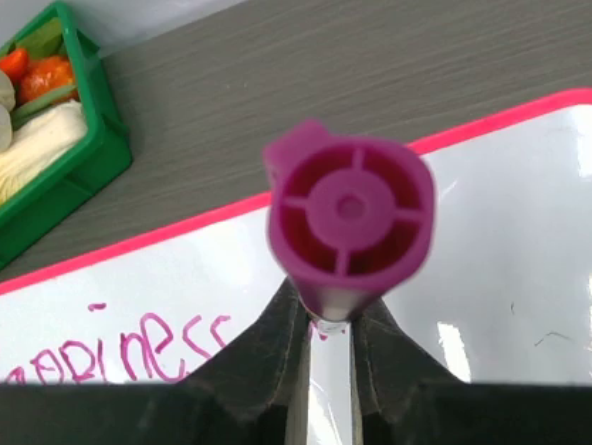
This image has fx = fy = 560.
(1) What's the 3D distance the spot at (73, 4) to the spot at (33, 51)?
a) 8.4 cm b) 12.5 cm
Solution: a
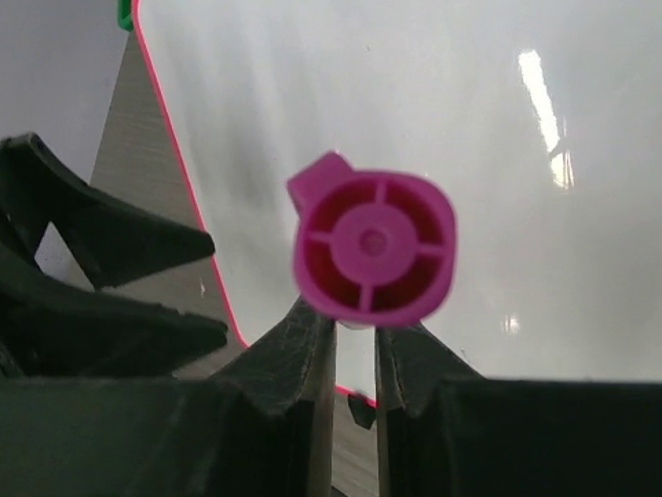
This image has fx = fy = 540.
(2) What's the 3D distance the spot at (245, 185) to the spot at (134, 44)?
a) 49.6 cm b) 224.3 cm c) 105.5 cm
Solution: a
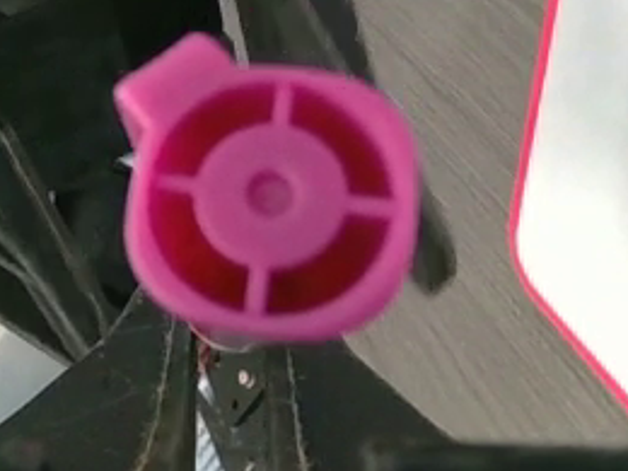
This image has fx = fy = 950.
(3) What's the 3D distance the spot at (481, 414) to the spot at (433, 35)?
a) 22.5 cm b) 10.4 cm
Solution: a
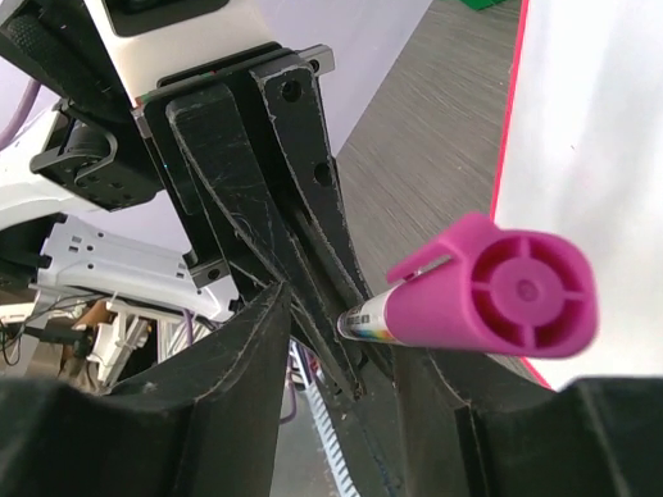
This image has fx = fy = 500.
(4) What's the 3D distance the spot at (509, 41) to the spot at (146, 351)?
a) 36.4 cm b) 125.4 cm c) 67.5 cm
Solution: b
